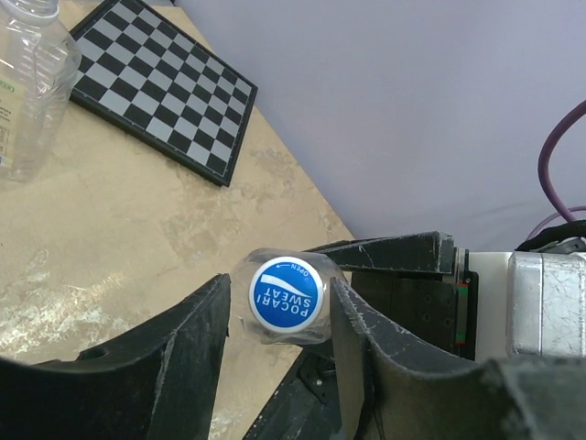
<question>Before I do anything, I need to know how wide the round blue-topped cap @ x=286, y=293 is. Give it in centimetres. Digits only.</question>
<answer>2.8</answer>
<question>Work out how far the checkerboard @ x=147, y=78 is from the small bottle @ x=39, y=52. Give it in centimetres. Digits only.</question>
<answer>31.1</answer>
